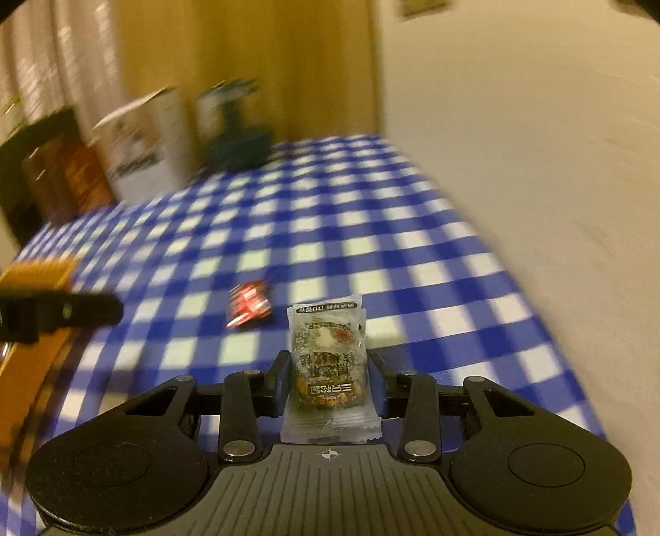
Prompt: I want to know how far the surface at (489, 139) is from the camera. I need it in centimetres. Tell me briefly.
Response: Looking through the camera, the surface at (489, 139) is about 24.4 cm away.

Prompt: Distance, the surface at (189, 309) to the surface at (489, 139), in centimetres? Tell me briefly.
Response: The 3D distance between the surface at (189, 309) and the surface at (489, 139) comes to 32.8 cm.

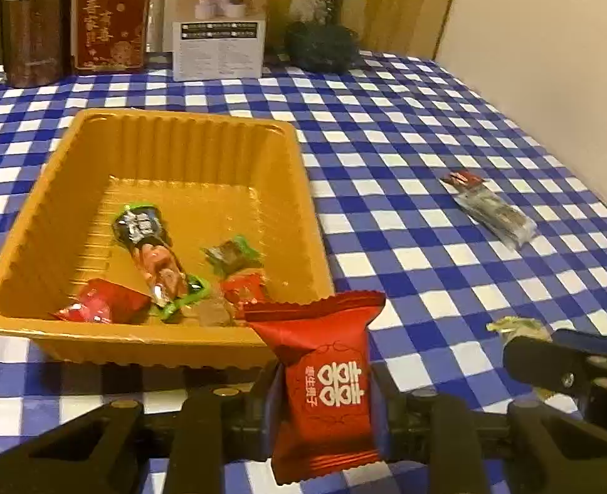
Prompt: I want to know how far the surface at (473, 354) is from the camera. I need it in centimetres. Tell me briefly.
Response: Looking through the camera, the surface at (473, 354) is about 33.5 cm away.

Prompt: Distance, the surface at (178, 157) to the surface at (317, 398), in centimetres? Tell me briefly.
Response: The 3D distance between the surface at (178, 157) and the surface at (317, 398) comes to 35.7 cm.

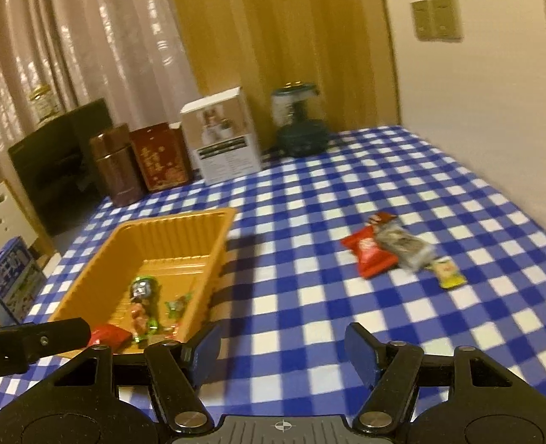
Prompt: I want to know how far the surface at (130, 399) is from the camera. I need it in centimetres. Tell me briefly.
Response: Looking through the camera, the surface at (130, 399) is about 24.5 cm away.

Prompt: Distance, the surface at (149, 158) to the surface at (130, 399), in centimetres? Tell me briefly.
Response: The 3D distance between the surface at (149, 158) and the surface at (130, 399) comes to 58.6 cm.

